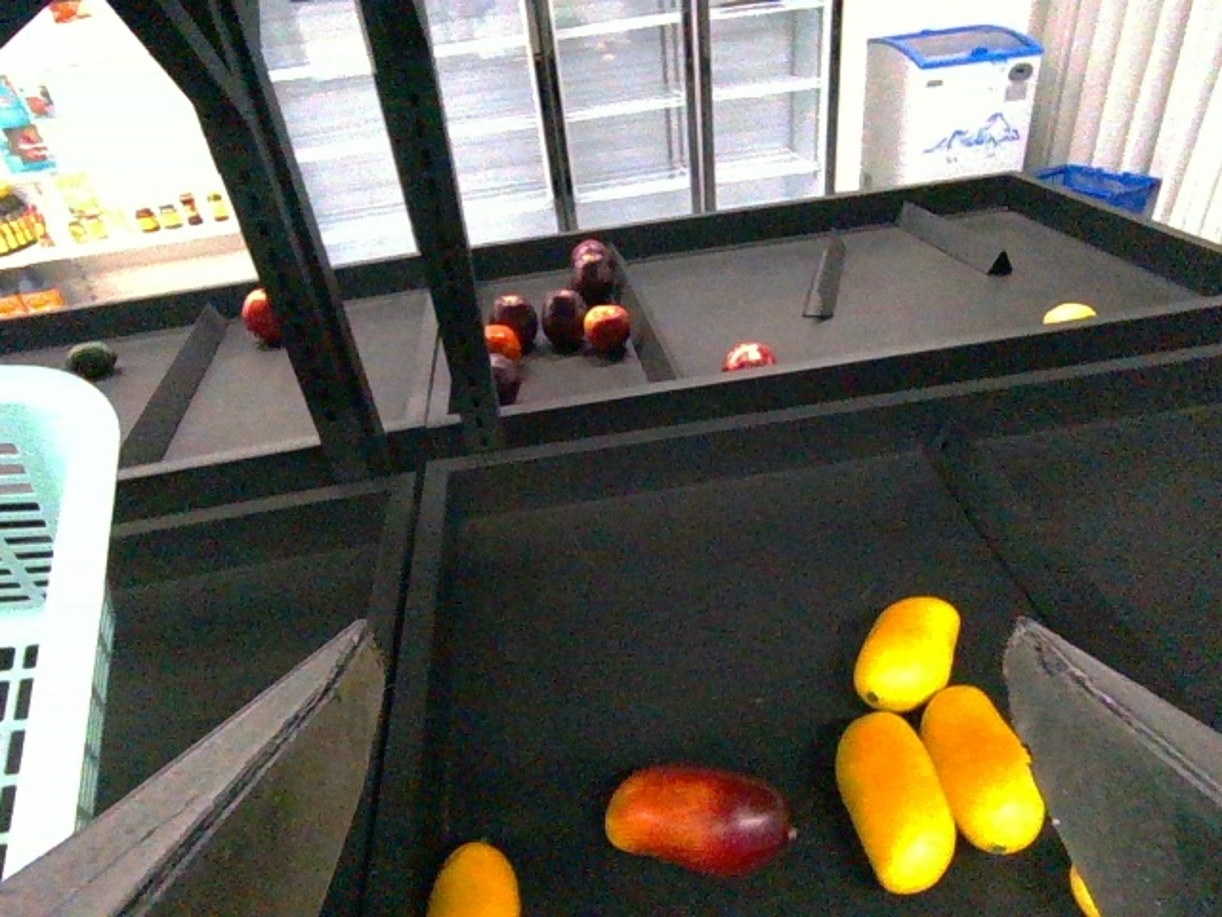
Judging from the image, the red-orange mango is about 12.1 centimeters long.
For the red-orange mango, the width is 6.5 centimeters.
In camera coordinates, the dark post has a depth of 73.0 centimeters.
